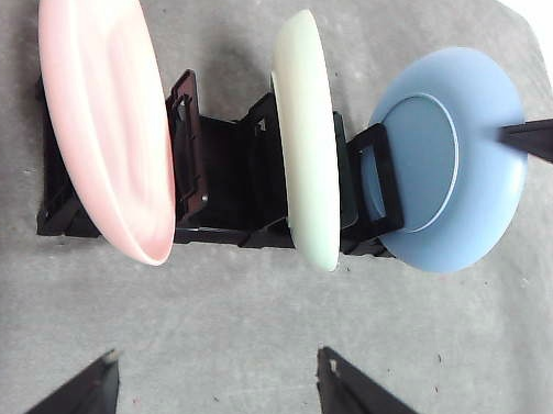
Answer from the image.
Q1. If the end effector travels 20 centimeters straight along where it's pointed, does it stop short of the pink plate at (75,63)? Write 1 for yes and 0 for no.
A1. 0

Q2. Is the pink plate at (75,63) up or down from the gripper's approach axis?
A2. up

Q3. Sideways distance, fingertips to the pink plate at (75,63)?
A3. 6.5 centimeters to the left

